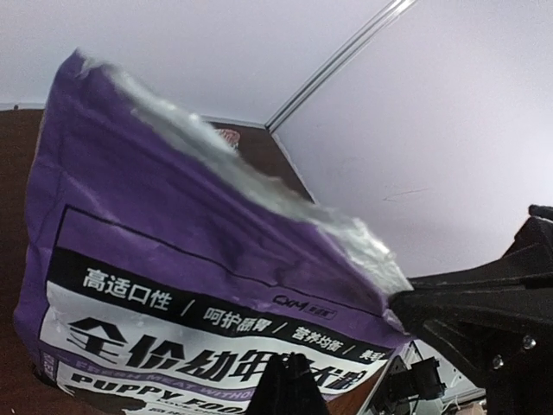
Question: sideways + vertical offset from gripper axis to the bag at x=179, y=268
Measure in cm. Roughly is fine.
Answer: To center the bag at x=179, y=268 on the tool axis, the gripper moves 4 centimeters left and 3 centimeters up.

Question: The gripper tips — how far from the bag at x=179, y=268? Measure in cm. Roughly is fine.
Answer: The Euclidean distance from the gripper fingertips to the bag at x=179, y=268 is 5 centimeters.

